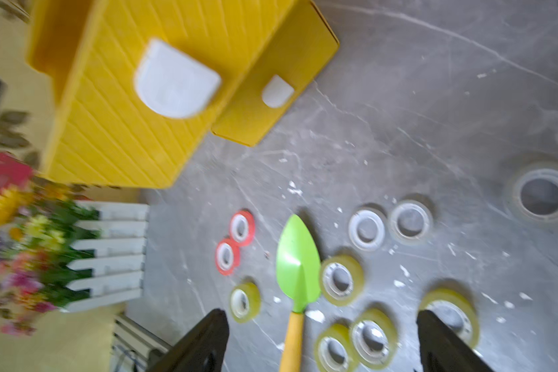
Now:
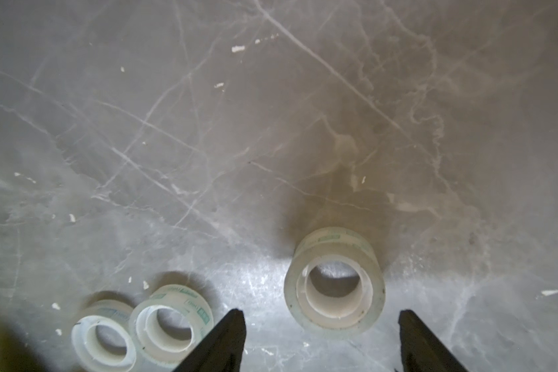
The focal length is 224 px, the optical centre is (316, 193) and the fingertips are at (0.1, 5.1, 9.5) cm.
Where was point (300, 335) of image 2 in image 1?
[501, 245]
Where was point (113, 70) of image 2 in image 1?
[409, 93]
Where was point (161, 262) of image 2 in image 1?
[408, 187]
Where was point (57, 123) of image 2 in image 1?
[373, 118]
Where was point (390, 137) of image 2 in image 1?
out of view
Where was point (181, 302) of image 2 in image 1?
[421, 207]
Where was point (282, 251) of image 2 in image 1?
[495, 183]
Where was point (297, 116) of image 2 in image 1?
[516, 103]
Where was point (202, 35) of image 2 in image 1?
[461, 73]
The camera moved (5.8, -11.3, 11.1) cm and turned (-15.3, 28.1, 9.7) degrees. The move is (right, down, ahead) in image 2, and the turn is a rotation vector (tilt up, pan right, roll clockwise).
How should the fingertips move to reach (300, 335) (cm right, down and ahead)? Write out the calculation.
Match in image 1: (501, 245)
Lens distortion: small
With the camera's turn undone = (501, 245) rotated by (15.3, -28.1, -9.7) degrees = (361, 162)
Parallax in y = 162 - 335 = -173 px
Pixels from centre = 162 - 193 = -31 px
Depth = (focal length · move down - pixels from centre · move ahead) / parallax = (224 · (-11.3) - (-31) · 11.1) / (-173) = (-2531.2 - (-344.1)) / (-173) = -2187.1 / (-173) = 12.6 cm
Right of the camera ≈ -0.9 cm
Down from the camera ≈ 7.4 cm
From the fingertips = (right, down, depth) - fingertips = (-0.9, 7.4, 12.6) - (0.1, 5.1, 9.5) = (-1.0, 2.3, 3.1) cm
Between the fingers? no
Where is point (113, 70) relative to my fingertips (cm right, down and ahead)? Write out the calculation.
Match in image 1: (409, 93)
Lens distortion: small
With the camera's turn undone = (409, 93) rotated by (15.3, -28.1, -9.7) degrees = (274, 12)
Parallax in x = 274 - 113 = 161 px
Pixels from centre = 274 - 316 = -42 px
Depth = (focal length · move right - pixels from centre · move ahead) / parallax = (224 · 5.8 - (-42) · 11.1) / 161 = (1299.2 - (-466.2)) / 161 = 1765.4 / 161 = 11.0 cm
Right of the camera ≈ -10.0 cm
Down from the camera ≈ -5.6 cm
From the fingertips = (right, down, depth) - fingertips = (-10.0, -5.6, 11.0) - (0.1, 5.1, 9.5) = (-10.1, -10.7, 1.5) cm
Between the fingers? no
